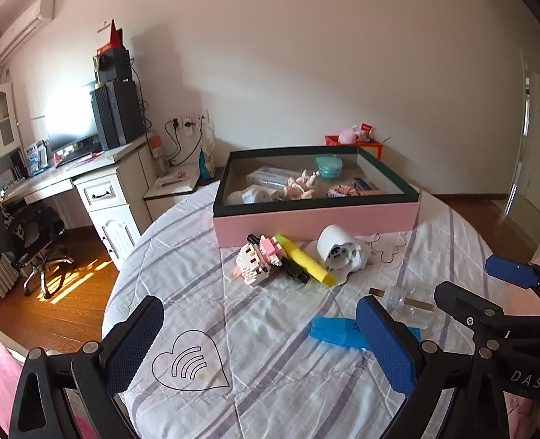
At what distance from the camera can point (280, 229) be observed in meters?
0.287

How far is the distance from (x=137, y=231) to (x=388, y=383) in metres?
1.227

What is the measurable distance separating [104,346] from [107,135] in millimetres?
1312

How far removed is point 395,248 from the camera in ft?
0.883

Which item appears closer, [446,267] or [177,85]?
[446,267]

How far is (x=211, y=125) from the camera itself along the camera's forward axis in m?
1.344

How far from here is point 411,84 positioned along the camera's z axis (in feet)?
4.120

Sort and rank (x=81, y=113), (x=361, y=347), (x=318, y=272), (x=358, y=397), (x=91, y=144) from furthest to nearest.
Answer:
(x=91, y=144) → (x=81, y=113) → (x=318, y=272) → (x=361, y=347) → (x=358, y=397)

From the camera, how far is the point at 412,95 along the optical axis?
129.7cm

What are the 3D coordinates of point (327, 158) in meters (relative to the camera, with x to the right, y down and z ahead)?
(0.118, -0.124, 0.452)

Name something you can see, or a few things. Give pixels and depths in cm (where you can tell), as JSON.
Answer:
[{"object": "round counter", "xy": [263, 416], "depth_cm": 12.2}, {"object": "white cylinder", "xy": [339, 248]}, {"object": "yellow highlighter", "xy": [303, 261], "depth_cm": 22.8}, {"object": "pink box", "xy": [316, 218], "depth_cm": 28.2}, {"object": "heart drawing", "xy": [188, 363], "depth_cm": 15.9}]

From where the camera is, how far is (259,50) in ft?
3.701

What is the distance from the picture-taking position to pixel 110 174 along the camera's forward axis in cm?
88.0

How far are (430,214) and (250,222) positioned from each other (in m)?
0.301

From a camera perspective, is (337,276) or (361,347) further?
(337,276)

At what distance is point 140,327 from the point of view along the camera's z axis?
7.9 centimetres

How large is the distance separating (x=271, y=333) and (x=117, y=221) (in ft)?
3.789

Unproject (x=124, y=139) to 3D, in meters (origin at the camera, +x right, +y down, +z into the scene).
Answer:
(-0.765, -0.441, 1.012)
